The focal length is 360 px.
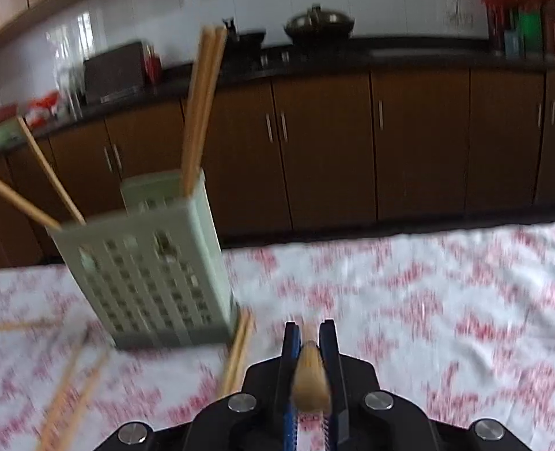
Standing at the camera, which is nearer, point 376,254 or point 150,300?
point 150,300

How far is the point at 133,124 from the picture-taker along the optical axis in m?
1.42

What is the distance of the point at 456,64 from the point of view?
1170mm

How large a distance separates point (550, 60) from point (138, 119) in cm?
188.1

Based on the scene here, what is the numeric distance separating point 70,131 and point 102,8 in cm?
88.4

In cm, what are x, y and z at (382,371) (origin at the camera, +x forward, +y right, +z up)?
(25.5, 8.1, -11.4)

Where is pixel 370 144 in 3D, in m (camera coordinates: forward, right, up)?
(1.381, 0.372, 0.330)

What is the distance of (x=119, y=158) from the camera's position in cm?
150.0

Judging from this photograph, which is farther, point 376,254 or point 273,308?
point 376,254

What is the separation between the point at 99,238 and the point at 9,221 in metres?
1.90

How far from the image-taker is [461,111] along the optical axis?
125.6cm

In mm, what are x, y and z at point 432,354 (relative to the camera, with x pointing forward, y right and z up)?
(258, 126, -106)

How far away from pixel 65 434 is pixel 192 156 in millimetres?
256

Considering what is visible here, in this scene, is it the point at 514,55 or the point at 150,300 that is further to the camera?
the point at 514,55

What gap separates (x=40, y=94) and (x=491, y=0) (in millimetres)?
2814

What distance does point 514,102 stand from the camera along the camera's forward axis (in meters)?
1.19

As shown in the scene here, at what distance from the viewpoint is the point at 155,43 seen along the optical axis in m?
1.76

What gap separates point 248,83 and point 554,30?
4.766 ft

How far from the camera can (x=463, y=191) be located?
4.688ft

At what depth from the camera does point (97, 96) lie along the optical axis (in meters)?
1.84

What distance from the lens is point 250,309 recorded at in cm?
34.5

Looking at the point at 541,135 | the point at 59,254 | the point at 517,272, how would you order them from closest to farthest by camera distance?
the point at 517,272, the point at 541,135, the point at 59,254

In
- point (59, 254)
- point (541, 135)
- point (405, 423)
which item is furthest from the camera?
point (59, 254)
